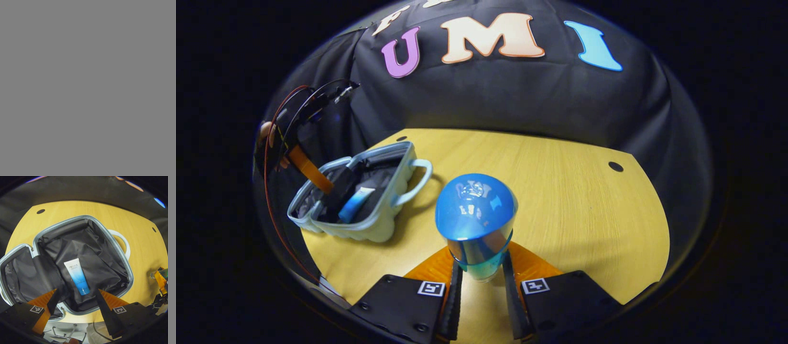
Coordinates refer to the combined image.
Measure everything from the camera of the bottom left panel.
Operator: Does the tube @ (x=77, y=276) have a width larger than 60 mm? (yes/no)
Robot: no
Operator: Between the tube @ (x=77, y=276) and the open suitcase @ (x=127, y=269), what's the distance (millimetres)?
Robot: ~152 mm
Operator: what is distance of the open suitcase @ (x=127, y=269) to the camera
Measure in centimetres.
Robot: The depth is 18.0 cm.
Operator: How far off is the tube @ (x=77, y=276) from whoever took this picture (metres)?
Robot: The tube @ (x=77, y=276) sits about 0.224 m away.
